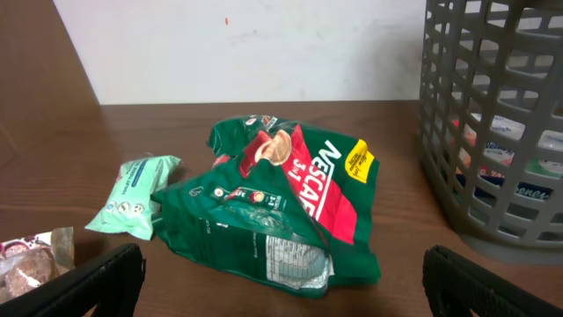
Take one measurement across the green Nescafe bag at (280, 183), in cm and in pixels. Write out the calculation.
True size ~ 17.8 cm
Opposite edges: (254, 280), (297, 122)
Size in pixels = sqrt((297 - 254)**2 + (280 - 122)**2) = 164 px
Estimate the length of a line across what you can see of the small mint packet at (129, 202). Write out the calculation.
True size ~ 10.0 cm
Opposite edges: (118, 233), (148, 157)
Size in pixels = sqrt((148 - 118)**2 + (233 - 157)**2) = 82 px
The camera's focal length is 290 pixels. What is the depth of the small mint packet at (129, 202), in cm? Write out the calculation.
Distance = focal length * true size / size in pixels = 290 * 10.0 / 82 = 35.4 cm
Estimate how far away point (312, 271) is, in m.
0.238
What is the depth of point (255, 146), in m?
0.302
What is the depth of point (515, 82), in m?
0.181
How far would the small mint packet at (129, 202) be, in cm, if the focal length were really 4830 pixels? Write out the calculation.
Distance = focal length * true size / size in pixels = 4830 * 10.0 / 82 = 589.0 cm
